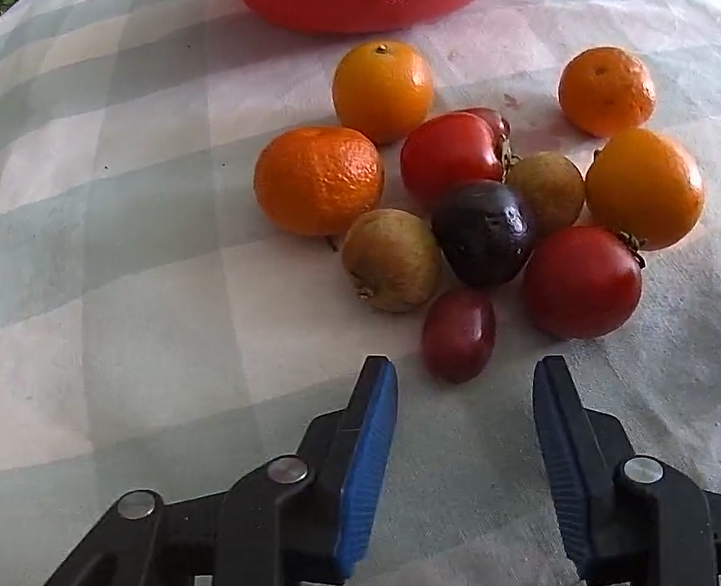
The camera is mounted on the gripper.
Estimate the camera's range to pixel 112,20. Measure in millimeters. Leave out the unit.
270
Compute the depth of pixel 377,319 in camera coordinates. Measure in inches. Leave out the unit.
5.9
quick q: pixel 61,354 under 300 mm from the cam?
yes
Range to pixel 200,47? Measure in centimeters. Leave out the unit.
23.9
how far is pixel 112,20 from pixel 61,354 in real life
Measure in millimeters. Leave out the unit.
233
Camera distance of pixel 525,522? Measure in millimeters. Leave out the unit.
111
